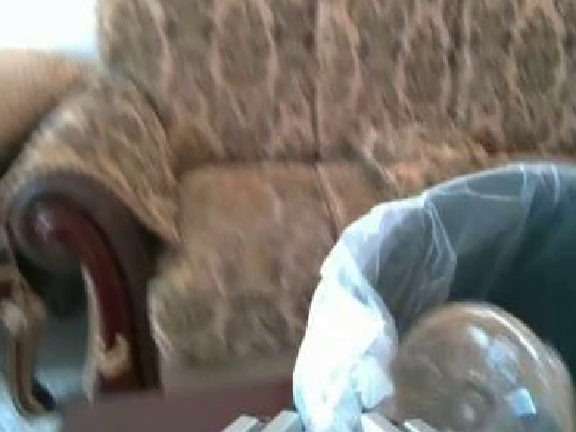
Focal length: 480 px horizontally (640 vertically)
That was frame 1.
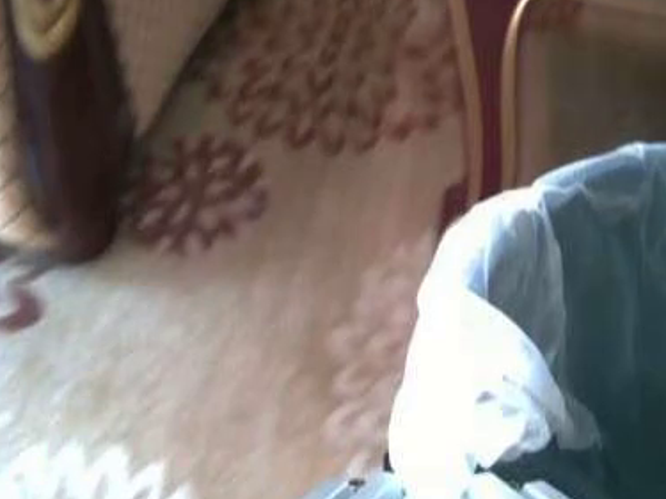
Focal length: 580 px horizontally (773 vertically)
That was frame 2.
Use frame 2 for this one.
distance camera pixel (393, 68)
1.12 meters
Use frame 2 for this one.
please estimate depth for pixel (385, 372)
0.69 meters
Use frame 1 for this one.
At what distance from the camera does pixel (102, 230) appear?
1.18 meters
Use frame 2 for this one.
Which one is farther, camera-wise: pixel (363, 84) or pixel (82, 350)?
pixel (363, 84)
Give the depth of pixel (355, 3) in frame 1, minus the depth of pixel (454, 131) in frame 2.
0.71 meters
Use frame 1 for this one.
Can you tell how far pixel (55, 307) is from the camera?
1.29 meters
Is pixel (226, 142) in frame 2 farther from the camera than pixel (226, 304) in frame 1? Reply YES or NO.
NO
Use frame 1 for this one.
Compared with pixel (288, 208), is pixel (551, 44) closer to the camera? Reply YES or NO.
NO
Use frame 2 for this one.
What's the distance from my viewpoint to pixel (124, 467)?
0.63 meters
